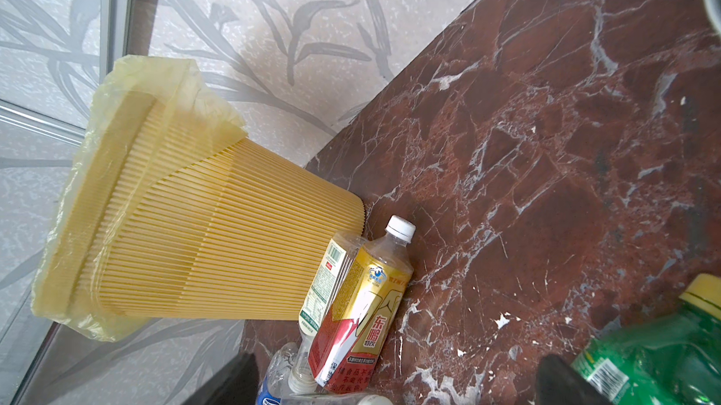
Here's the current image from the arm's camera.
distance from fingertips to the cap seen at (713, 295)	0.17m.
